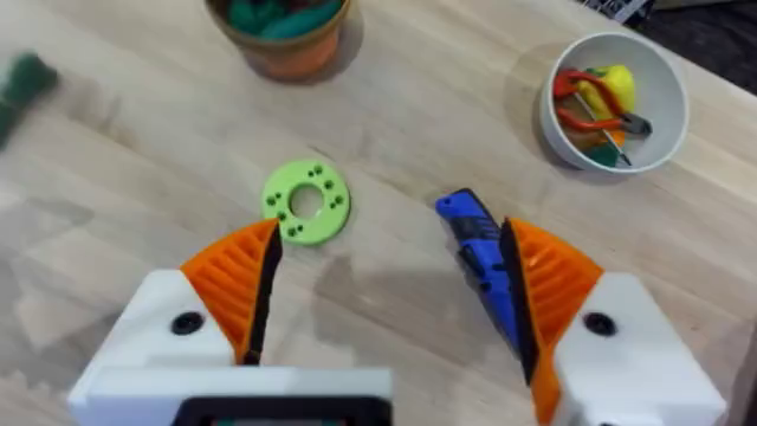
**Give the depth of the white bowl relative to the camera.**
Approx. 0.460 meters.

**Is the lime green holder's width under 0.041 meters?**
No.

